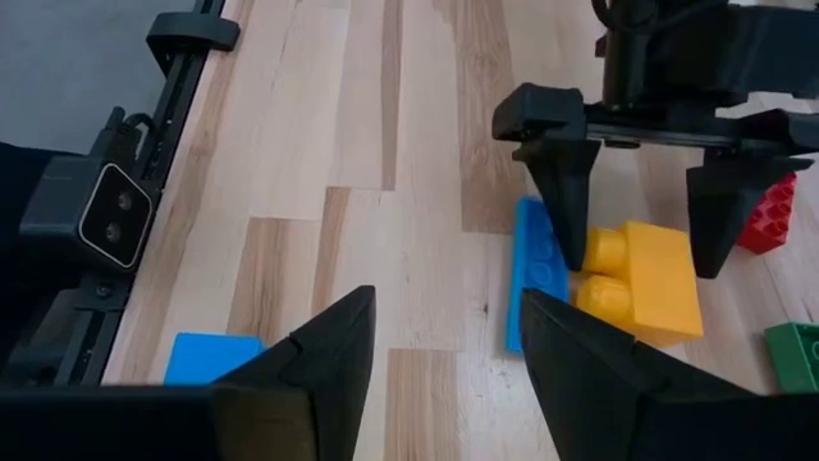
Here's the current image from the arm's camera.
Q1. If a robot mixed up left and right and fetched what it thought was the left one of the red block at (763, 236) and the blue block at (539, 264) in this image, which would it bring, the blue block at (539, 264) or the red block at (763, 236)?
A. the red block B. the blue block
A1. A

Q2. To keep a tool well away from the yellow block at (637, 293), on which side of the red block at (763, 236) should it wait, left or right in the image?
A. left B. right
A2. B

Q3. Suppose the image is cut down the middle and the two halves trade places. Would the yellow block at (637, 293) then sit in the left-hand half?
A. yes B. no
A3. A

